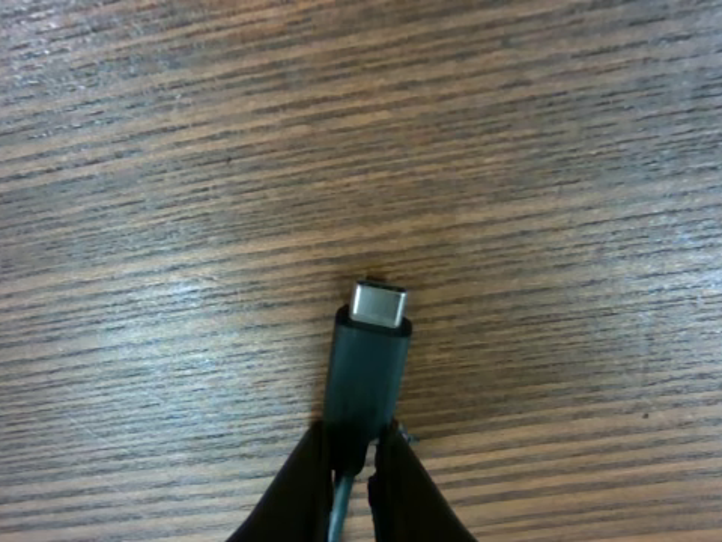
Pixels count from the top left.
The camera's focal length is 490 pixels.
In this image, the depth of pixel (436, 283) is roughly 3 in.
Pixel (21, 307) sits 3 in from the camera.
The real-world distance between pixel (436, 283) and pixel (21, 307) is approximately 3 in.
